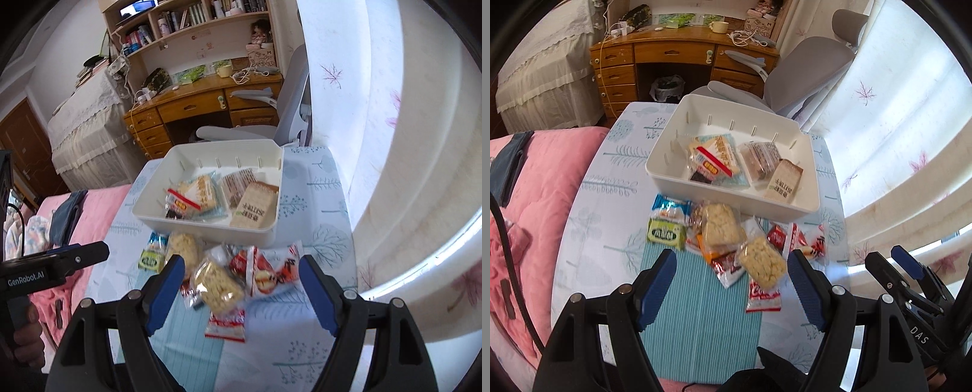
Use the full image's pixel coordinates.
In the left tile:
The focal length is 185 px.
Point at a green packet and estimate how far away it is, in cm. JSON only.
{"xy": [151, 259], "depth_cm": 35.7}
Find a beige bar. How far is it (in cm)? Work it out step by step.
Location: (255, 205)
Edges: (238, 203), (276, 208)
Size in pixels = sqrt((276 - 238)^2 + (208 - 203)^2) = 38 px
Physical size ≈ 7.5 cm
Depth = focal length * physical size / size in pixels = 185 * 7.5 / 38 = 36.5 cm
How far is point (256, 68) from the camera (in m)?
0.914
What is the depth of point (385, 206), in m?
0.183
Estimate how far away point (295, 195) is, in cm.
40.9
